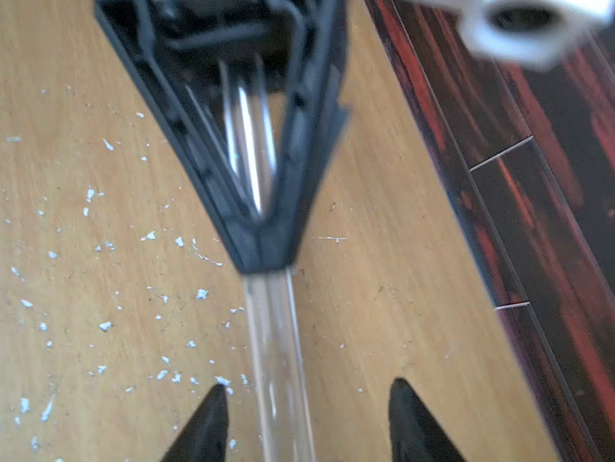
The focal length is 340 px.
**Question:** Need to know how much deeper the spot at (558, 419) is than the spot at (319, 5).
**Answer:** 47.7 centimetres

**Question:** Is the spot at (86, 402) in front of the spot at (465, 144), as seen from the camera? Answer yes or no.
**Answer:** Yes

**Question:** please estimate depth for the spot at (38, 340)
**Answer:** 24.6 centimetres

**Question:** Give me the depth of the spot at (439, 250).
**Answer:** 55.8 centimetres

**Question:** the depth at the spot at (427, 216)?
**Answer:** 56.5 centimetres

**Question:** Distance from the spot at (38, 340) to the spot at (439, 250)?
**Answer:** 51.2 centimetres

